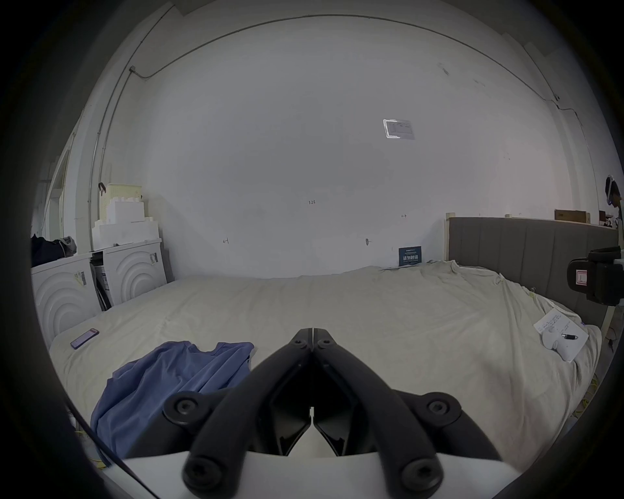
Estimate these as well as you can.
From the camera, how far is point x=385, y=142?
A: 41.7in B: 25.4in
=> A
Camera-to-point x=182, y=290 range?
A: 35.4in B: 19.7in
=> A
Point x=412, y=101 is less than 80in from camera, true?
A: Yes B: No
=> A
